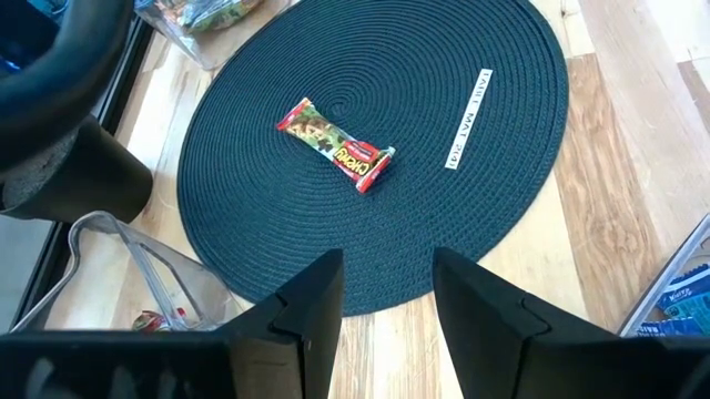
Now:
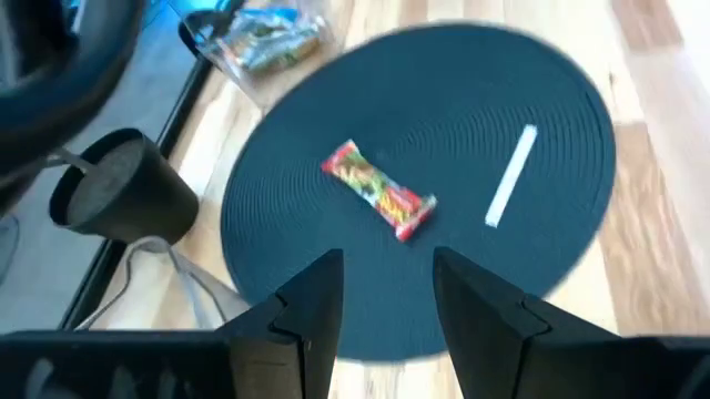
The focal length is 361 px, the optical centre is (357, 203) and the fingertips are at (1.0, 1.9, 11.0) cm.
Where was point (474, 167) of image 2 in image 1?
[431, 113]
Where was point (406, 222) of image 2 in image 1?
[366, 173]
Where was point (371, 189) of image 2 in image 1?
[328, 144]
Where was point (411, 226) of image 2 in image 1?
[370, 177]
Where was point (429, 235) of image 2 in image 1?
[390, 185]
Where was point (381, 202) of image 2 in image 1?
[339, 156]
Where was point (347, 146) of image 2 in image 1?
[301, 103]
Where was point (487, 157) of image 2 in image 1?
[443, 102]
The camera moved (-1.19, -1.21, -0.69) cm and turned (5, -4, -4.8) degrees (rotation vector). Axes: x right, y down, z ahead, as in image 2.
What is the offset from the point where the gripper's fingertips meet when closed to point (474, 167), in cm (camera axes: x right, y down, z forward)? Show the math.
Same point in image 1: (431, 113)
Lens distortion: small
Corrected for the turn = (431, 113) rotated by (-5, 4, 4.8) degrees = (462, 152)
Parallax in y = 152 − 167 = -15 px
Pixels from centre = 152 − 203 = -51 px
Depth = (focal length × move down − pixels from centre × move ahead) / parallax = (361 × (-1.21) − (-51) × (-0.69)) / (-15) = (-436.81 − 35.19) / (-15) = -472 / (-15) = 31.5 cm
Right of the camera = (x − centre x) × depth / focal length = (474 − 357) × 31.5 / 361 = 10.2 cm
Down from the camera = (y − centre y) × depth / focal length = (167 − 203) × 31.5 / 361 = -3.1 cm
From the fingertips = (right, down, depth) − fingertips = (10.2, -3.1, 31.5) − (1.0, 1.9, 11.0) = (9.2, -5.0, 20.5) cm
Between the fingers? no
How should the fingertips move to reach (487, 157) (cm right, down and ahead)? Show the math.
Same point in image 1: (443, 102)
Lens distortion: small
Corrected for the turn = (443, 102) rotated by (-5, 4, 4.8) degrees = (475, 142)
Parallax in y = 142 − 157 = -15 px
Pixels from centre = 142 − 203 = -61 px
Depth = (focal length × move down − pixels from centre × move ahead) / parallax = (361 × (-1.21) − (-61) × (-0.69)) / (-15) = (-436.81 − 42.09) / (-15) = -478.9 / (-15) = 31.9 cm
Right of the camera = (x − centre x) × depth / focal length = (487 − 357) × 31.9 / 361 = 11.5 cm
Down from the camera = (y − centre y) × depth / focal length = (157 − 203) × 31.9 / 361 = -4.1 cm
From the fingertips = (right, down, depth) − fingertips = (11.5, -4.1, 31.9) − (1.0, 1.9, 11.0) = (10.5, -6.0, 20.9) cm
Between the fingers? no
